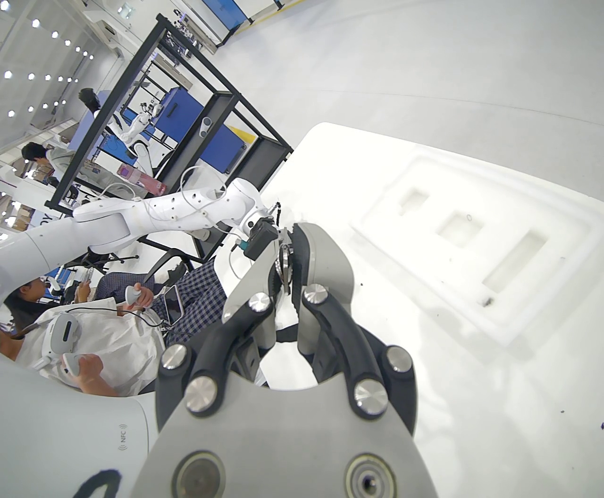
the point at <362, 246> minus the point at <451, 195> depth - 9.8 cm
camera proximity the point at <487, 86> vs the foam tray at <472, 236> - The foam tray at <472, 236>
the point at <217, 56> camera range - 484.0 cm
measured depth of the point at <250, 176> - 128.2 cm
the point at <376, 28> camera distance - 173.0 cm
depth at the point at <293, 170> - 70.7 cm
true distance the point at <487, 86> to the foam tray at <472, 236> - 120.9 cm
